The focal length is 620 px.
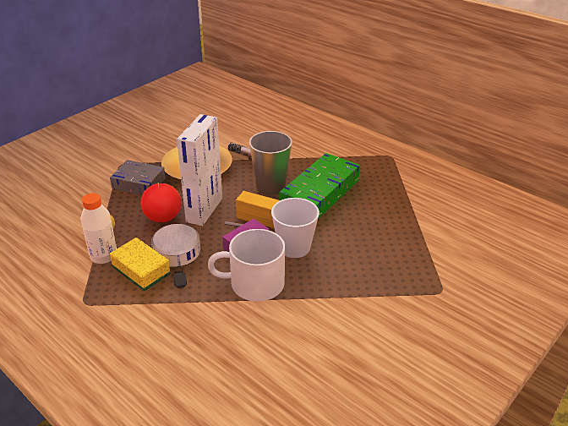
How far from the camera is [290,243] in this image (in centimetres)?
106.1

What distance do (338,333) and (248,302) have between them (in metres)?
0.16

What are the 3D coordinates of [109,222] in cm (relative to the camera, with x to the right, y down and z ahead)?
(-29.8, 1.7, 103.7)

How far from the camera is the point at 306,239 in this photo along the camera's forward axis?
3.478 ft

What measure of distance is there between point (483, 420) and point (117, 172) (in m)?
0.81

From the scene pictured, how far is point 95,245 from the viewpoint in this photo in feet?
3.42

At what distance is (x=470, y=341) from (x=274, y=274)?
1.028ft

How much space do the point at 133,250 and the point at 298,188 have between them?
0.34m

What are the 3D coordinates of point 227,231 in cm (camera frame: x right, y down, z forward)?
(-10.5, 3.4, 114.4)

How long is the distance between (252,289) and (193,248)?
14.1 cm

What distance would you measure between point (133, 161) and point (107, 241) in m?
0.28

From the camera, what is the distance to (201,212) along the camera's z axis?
113.4 cm

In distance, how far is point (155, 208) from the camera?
111.7 cm

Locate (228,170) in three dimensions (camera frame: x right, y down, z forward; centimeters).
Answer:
(-11.8, -9.1, 130.5)

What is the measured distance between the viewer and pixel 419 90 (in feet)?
4.44

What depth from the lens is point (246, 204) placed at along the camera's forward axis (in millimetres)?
1144

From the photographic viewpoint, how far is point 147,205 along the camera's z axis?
112.1 centimetres

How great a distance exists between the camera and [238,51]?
66.09 inches
